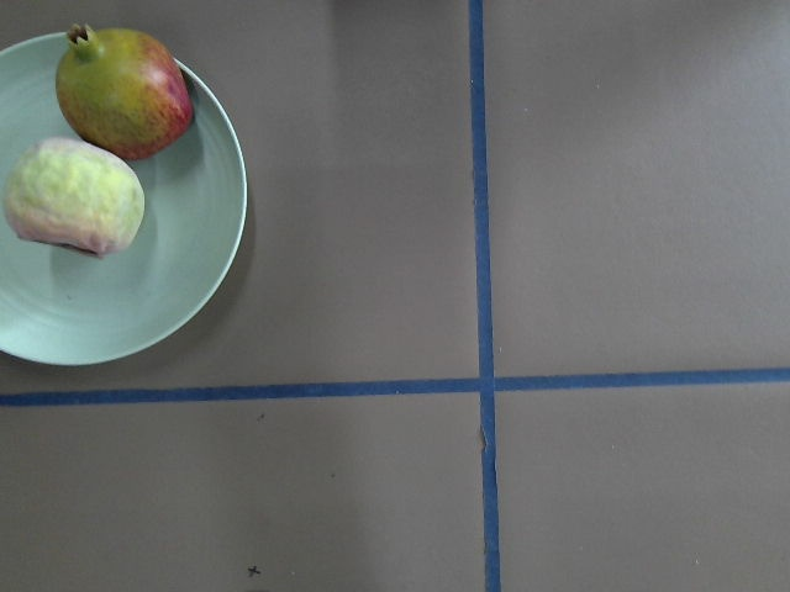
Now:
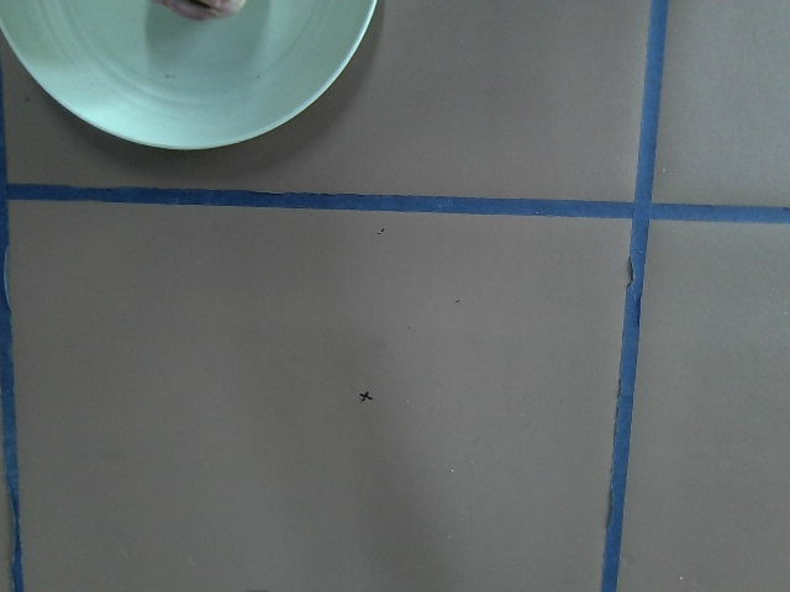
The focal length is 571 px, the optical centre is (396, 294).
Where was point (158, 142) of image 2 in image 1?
[56, 359]
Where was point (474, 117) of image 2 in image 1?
[336, 315]
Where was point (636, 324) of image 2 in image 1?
[494, 486]
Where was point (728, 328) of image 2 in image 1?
[575, 483]
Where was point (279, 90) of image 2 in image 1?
[164, 306]
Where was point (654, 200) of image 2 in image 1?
[496, 375]
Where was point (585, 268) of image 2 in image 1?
[444, 438]
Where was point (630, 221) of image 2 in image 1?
[477, 394]
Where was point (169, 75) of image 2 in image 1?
[71, 296]
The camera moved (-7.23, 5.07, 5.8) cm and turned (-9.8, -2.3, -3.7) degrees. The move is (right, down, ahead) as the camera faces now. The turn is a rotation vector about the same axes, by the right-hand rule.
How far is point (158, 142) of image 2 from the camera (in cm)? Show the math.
Same point in image 1: (56, 359)
Lens distortion: small
With the camera's turn undone = (56, 359) rotated by (9.8, 2.3, 3.7) degrees = (87, 240)
Parallax in y = 240 - 142 = 98 px
Pixels from centre = 240 - 294 = -54 px
Depth = (focal length * move down - pixels from centre * move ahead) / parallax = (571 * 5.07 - (-54) * 5.8) / 98 = (2894.97 - (-313.2)) / 98 = 3208.17 / 98 = 32.7 cm
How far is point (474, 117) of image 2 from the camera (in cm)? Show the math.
Same point in image 1: (336, 315)
Lens distortion: small
With the camera's turn undone = (336, 315) rotated by (9.8, 2.3, 3.7) degrees = (361, 214)
Parallax in x = 361 - 474 = -113 px
Pixels from centre = 361 - 396 = -35 px
Depth = (focal length * move right - pixels from centre * move ahead) / parallax = (571 * (-7.23) - (-35) * 5.8) / (-113) = (-4128.33 - (-203)) / (-113) = -3925.33 / (-113) = 34.7 cm
